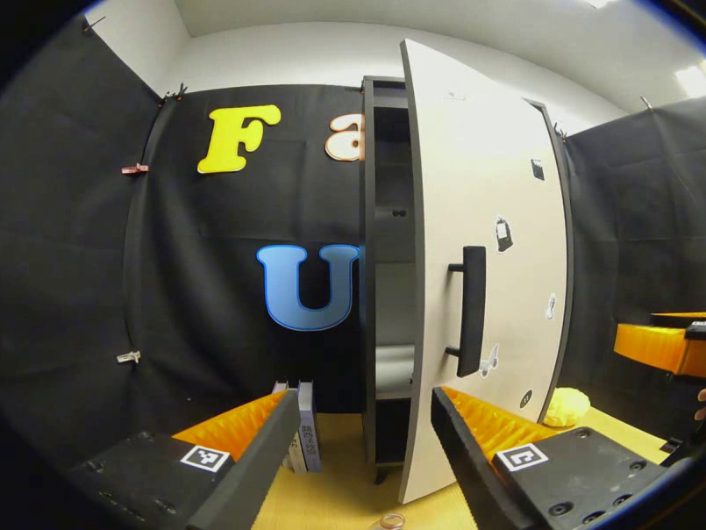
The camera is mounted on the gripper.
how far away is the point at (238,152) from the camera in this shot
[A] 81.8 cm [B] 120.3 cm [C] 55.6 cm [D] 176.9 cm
A
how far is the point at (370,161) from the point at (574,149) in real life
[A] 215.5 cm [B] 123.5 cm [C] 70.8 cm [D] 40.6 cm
B
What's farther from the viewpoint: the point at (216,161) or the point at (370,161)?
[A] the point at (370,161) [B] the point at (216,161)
B
